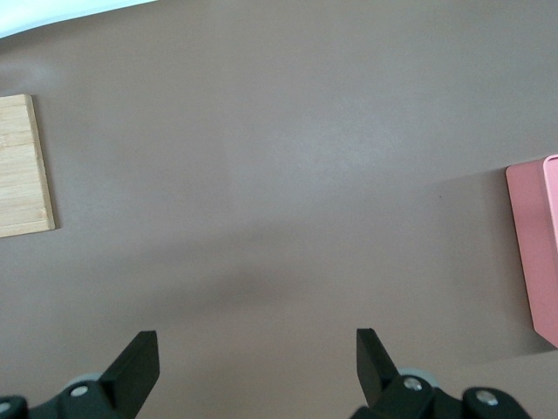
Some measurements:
distance camera to the point at [354, 373] ... 60.4 cm
the point at [227, 107] range from camera ... 58.3 cm
distance from camera to the point at [385, 111] ... 57.5 cm
measured distance the point at [227, 107] to the point at [354, 373] ... 52.2 cm
point-to-point distance the point at [124, 324]–the point at [477, 175] ... 68.0 cm
the point at [477, 175] observed depth ... 57.7 cm
